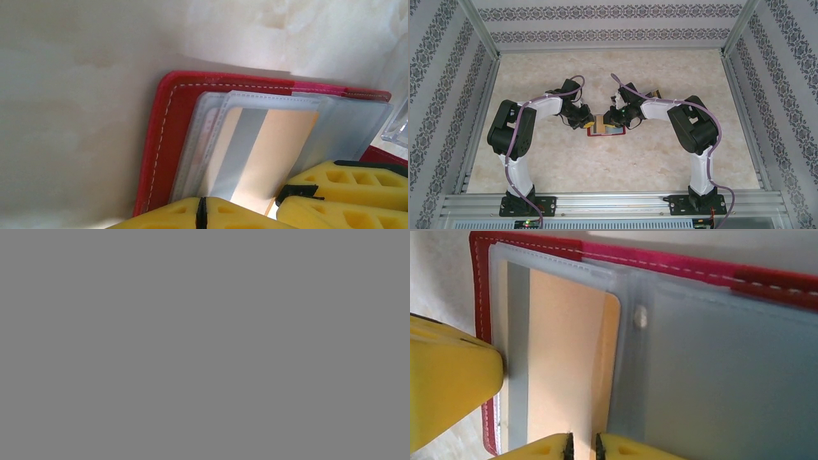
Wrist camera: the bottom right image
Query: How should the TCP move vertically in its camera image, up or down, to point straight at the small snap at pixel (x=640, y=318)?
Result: Direction: up.
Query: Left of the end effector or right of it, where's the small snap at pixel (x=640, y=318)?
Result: That's right.
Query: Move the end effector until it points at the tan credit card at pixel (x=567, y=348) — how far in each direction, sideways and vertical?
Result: Move the gripper 0.006 m left and 0.023 m up.
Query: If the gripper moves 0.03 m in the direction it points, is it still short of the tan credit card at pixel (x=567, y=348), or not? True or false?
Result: False.
